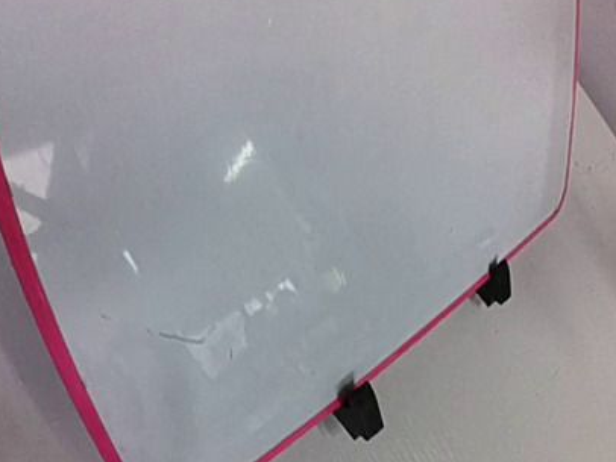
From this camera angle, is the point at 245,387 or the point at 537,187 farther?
the point at 537,187

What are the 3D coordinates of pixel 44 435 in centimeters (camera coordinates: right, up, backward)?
(-13.1, -9.8, -21.8)

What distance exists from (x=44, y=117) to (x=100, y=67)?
21 mm

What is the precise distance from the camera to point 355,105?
0.674ft

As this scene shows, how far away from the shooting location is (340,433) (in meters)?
0.280

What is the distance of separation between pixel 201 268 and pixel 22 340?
0.133 m

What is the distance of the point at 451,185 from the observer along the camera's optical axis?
0.901 feet

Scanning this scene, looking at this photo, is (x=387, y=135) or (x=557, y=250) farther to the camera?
(x=557, y=250)

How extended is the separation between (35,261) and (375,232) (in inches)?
5.93

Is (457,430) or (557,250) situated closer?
(457,430)

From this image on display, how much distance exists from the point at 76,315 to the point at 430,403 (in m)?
0.241

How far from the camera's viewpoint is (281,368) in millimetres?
215

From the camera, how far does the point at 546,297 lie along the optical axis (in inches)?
15.95

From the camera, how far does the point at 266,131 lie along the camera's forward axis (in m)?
0.178

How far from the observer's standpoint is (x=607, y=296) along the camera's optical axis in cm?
44.7

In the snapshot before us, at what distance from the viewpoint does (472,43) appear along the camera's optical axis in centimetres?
25.3

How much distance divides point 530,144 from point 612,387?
0.241 meters

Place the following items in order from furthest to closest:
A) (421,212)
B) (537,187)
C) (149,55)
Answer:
(537,187)
(421,212)
(149,55)

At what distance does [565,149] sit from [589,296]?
0.146m

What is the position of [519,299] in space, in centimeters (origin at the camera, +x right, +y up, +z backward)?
(17.0, -5.4, -38.9)

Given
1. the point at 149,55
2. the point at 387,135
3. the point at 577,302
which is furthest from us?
the point at 577,302

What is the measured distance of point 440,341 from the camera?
1.110 feet

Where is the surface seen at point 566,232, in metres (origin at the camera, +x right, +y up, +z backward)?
(0.250, 0.001, -0.458)
